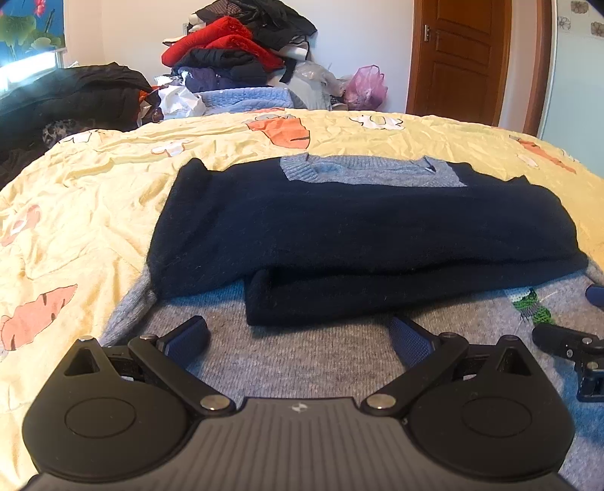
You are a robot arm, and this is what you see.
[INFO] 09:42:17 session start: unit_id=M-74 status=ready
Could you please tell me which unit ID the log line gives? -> M-74
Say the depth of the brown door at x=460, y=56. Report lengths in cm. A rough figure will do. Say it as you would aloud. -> one hundred fifty-five centimetres
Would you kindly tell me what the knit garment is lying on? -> A yellow patterned bedsheet
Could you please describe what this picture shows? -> A gripper with two blue-tipped fingers is in front of a grey and dark navy knit garment lying on a yellow patterned bedsheet, with a pile of clothes and bags and a door in the background.
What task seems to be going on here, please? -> A knit garment seems to be being folded on a bed.
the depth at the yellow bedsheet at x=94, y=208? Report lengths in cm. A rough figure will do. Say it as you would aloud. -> twenty-three centimetres
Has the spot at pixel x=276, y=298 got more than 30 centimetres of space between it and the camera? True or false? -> false
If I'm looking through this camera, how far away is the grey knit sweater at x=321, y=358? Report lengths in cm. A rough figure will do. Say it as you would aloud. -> thirteen centimetres
